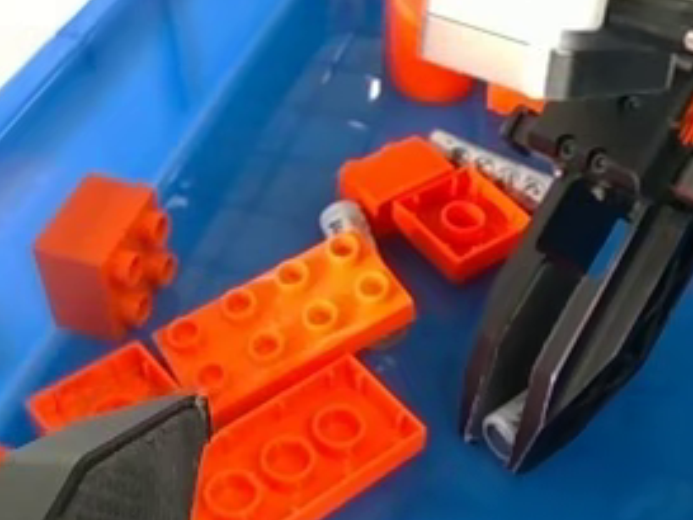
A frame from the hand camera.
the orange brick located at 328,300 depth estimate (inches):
9.9
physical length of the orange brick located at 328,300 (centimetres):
5.7
